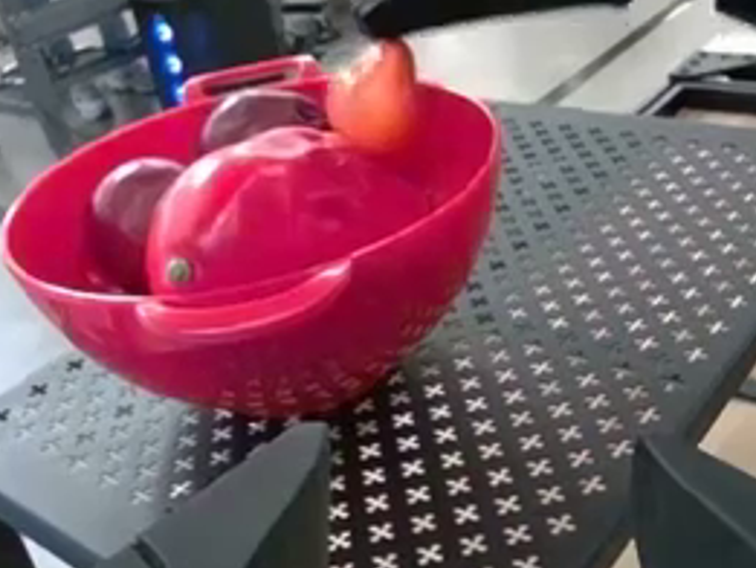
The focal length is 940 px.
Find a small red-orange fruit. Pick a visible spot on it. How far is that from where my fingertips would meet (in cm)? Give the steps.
Where the fingertips would meet: at (489, 489), depth ≈ 11.0 cm
Small red-orange fruit: at (375, 94), depth ≈ 30.4 cm
Ahead = object depth − fingertip depth = 30.4 − 11.0 = 19.4 cm
Right of the fingertips ≈ -1.9 cm
Down from the fingertips ≈ -9.4 cm
Total distance = √(ahead² + right² + down²) = √(19.4² + (-1.9)² + (-9.4)²) = 21.6 cm
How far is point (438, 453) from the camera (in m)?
0.273
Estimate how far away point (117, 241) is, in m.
0.301
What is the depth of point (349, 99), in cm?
30.9
